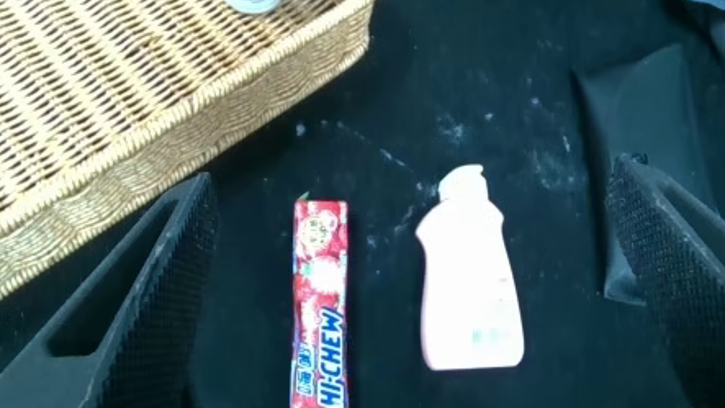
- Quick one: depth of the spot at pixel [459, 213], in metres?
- about 0.302 meters
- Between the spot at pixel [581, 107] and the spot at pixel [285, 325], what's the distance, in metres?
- about 0.246 meters
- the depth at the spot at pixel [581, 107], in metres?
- about 0.362 meters
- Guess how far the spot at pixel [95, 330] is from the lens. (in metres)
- about 0.083 meters
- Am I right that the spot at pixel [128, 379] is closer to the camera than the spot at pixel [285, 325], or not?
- yes
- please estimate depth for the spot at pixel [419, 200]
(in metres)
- about 0.327 meters
